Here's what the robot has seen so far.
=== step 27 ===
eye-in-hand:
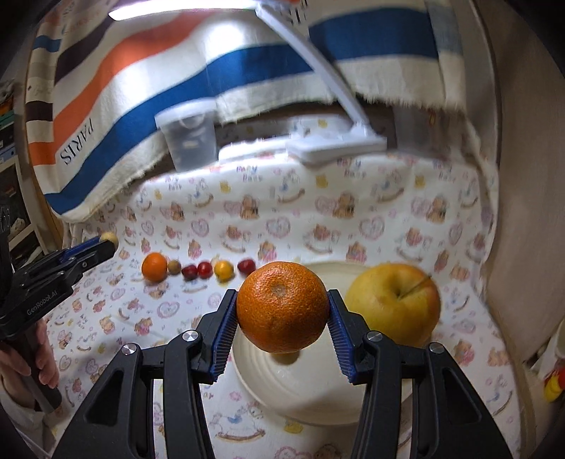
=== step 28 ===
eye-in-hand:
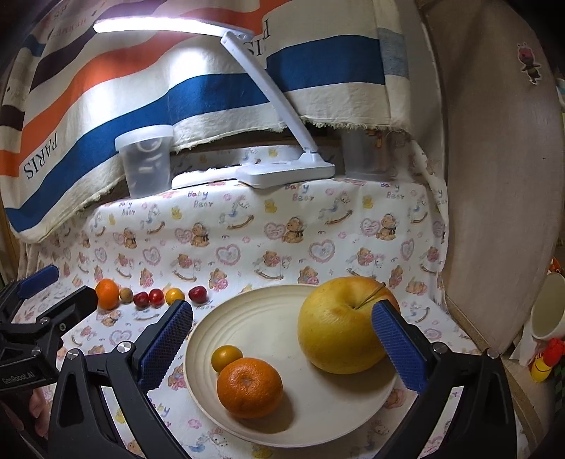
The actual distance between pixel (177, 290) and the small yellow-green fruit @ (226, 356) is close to 5.7 inches.
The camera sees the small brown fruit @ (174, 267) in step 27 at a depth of 12.5 inches.
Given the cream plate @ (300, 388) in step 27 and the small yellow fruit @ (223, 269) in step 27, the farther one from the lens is the small yellow fruit.
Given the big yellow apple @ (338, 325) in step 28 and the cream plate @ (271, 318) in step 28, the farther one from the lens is the cream plate.
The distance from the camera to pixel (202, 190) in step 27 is 11.8 inches.
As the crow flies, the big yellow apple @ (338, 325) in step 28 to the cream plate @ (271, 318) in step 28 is 4.7 inches.
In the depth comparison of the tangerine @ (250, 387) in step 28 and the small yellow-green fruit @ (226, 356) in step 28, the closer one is the tangerine.
